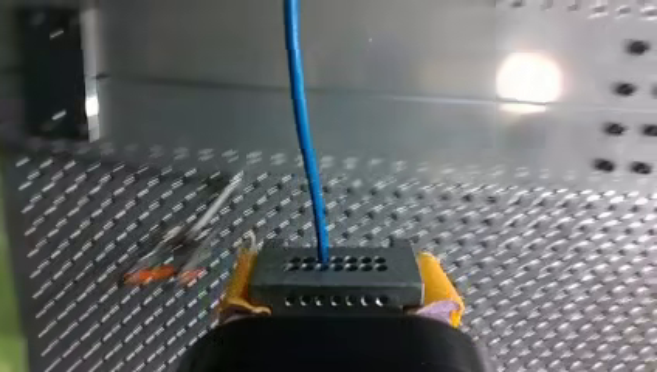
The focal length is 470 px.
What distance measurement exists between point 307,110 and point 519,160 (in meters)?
0.18

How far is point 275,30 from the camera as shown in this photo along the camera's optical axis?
1.157 feet

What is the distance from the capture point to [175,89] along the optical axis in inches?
14.47

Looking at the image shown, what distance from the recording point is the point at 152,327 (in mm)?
434

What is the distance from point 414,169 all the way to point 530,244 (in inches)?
4.91

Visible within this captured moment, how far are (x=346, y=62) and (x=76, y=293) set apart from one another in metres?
0.31

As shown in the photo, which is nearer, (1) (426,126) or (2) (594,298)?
(1) (426,126)

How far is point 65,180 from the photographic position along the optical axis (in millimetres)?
392

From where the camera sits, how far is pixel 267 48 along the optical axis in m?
0.36

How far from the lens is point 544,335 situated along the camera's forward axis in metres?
0.43

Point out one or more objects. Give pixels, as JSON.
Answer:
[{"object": "blue cable", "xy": [302, 132]}, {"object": "black connector", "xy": [333, 268]}]

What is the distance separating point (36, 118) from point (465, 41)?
0.34 m

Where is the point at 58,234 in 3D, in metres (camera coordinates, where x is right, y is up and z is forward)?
(-0.236, -0.031, 0.407)

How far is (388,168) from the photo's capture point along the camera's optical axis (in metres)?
0.38

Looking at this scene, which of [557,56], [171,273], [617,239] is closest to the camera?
[171,273]

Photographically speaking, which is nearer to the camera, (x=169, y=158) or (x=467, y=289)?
(x=169, y=158)

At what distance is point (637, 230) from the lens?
398mm

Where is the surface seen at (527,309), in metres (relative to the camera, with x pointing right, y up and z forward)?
(0.178, -0.099, 0.423)
